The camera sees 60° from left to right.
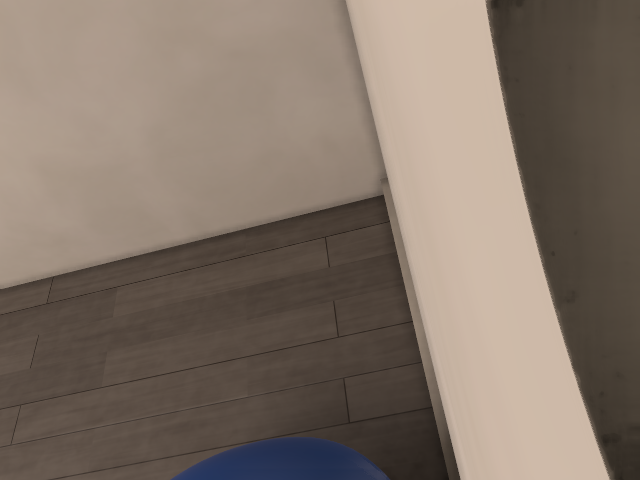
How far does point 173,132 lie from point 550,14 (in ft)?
5.179

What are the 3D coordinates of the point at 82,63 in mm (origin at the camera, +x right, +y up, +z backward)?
(-621, 461, -1454)

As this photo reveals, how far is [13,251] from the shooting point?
200.2cm

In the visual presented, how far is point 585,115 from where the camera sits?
0.174 metres

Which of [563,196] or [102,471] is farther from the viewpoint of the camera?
[102,471]

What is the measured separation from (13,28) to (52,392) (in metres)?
1.113

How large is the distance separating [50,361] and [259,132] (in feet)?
3.470

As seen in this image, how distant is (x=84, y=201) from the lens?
1842 mm

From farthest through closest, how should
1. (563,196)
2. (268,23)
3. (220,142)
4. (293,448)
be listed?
1. (220,142)
2. (268,23)
3. (293,448)
4. (563,196)

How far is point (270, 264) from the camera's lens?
1.894 meters

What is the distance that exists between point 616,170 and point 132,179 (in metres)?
1.774

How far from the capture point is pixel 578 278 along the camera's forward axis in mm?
221

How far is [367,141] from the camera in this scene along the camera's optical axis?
1755 mm

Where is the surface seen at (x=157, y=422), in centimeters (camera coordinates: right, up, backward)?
(-48.0, -54.0, -164.5)

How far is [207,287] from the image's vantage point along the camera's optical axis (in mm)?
1905

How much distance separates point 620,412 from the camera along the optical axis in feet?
0.686

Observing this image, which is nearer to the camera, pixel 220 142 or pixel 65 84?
pixel 65 84

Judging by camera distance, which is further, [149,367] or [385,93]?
[149,367]

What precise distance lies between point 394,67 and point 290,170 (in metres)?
1.763

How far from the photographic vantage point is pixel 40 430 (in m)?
1.733

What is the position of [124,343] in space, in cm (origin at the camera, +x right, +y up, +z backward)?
(-65.1, -34.4, -185.2)

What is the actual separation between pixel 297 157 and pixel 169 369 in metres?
0.781

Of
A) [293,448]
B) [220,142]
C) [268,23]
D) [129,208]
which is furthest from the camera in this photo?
[129,208]
